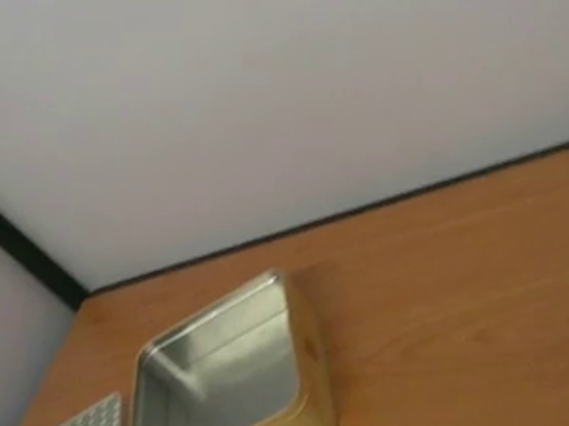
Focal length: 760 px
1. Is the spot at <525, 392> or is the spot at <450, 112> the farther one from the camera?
The spot at <450, 112>
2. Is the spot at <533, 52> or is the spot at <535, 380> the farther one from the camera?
The spot at <533, 52>
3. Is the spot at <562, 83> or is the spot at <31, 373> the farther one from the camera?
The spot at <31, 373>
